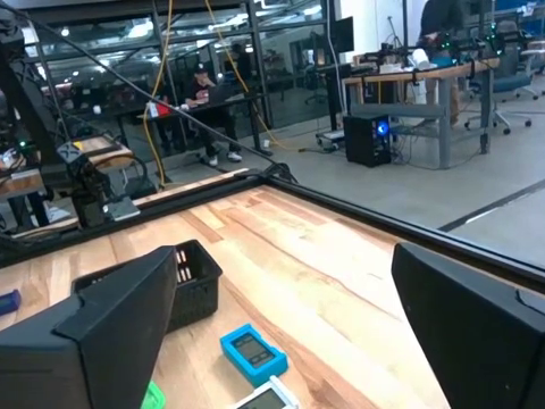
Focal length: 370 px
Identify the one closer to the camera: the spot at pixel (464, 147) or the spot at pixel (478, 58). That would be the spot at pixel (478, 58).
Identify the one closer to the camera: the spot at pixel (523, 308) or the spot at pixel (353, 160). That would be the spot at pixel (523, 308).
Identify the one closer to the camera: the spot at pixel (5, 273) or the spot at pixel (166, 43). That would be the spot at pixel (5, 273).
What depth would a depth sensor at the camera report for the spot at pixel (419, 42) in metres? I'd say 3.28 m.
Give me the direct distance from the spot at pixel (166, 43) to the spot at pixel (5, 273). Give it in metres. Best guess: 4.09 m.
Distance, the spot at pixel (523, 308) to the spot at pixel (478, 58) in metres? I get 3.75 m.
